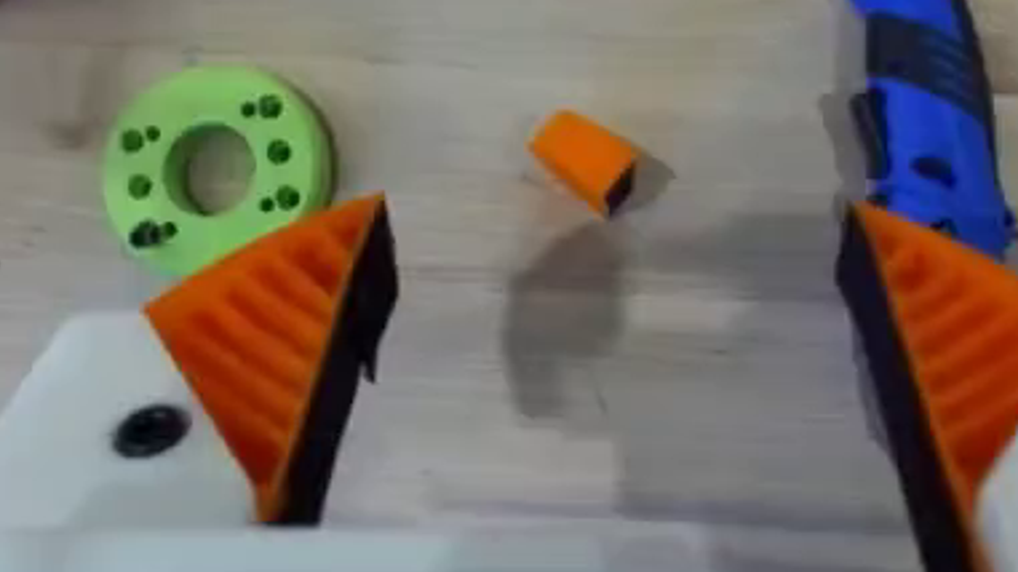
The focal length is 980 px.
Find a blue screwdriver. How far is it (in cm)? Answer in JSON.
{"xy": [925, 102], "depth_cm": 37.4}
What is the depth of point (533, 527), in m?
0.39
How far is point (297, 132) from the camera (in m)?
0.40
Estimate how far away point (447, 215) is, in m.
0.41
